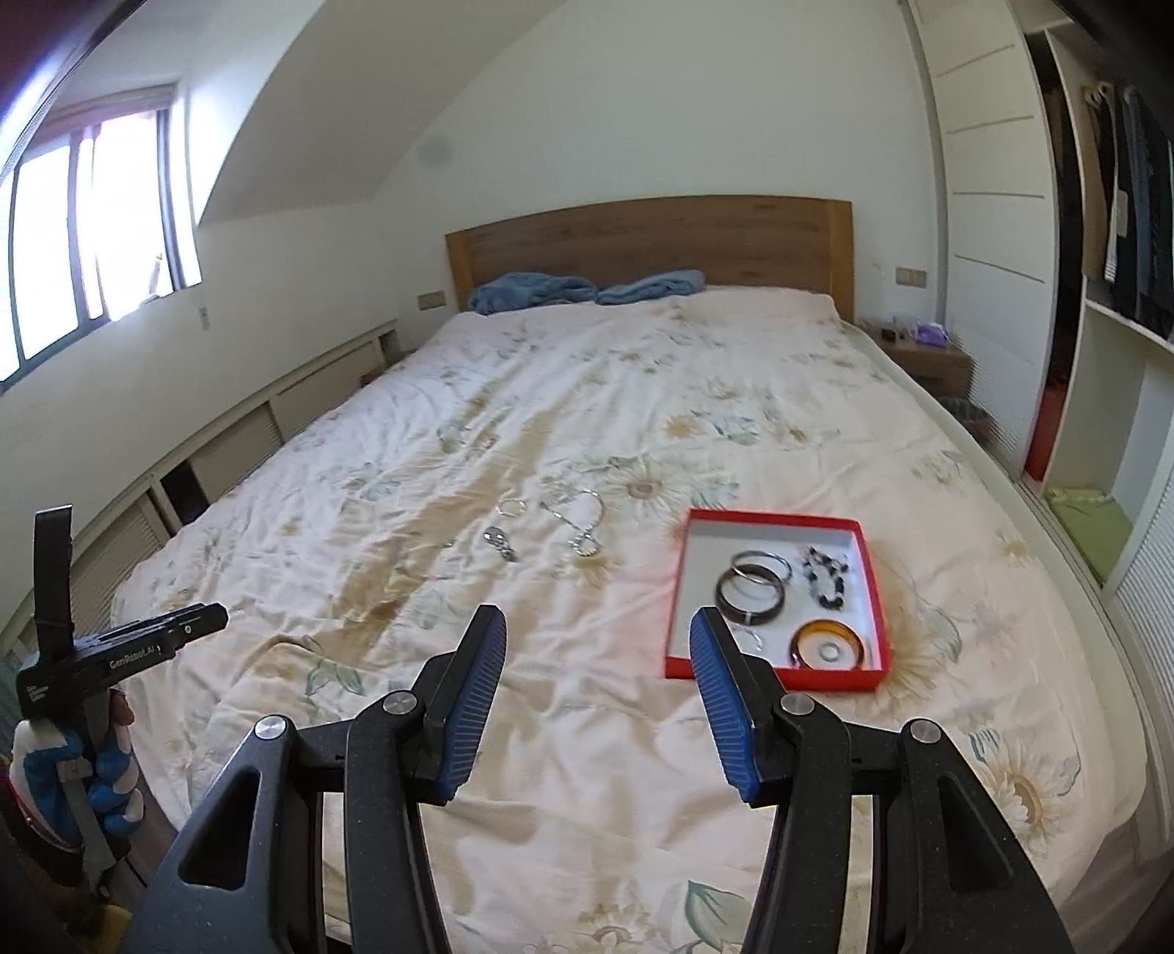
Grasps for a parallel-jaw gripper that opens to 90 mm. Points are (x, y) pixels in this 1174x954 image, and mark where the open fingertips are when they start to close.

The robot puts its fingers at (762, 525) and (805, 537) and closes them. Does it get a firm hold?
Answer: No

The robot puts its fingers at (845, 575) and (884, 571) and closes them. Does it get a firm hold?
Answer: Yes

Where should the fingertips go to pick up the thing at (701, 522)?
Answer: [[845, 580], [884, 572]]

